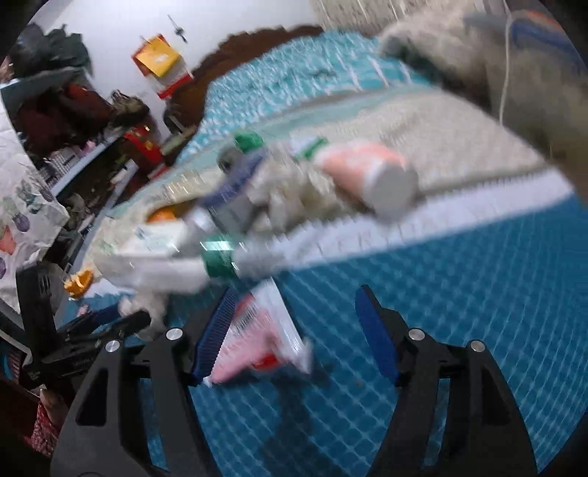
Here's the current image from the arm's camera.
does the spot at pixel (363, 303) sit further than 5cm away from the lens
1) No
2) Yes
2
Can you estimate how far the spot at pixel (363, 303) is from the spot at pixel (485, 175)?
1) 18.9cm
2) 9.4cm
1
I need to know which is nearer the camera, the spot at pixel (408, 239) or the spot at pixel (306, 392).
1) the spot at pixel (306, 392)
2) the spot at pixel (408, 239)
1
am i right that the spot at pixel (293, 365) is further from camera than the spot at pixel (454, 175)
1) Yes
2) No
2
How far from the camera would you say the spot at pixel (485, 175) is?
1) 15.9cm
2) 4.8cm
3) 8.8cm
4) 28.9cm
1
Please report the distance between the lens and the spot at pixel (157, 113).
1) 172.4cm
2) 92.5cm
1
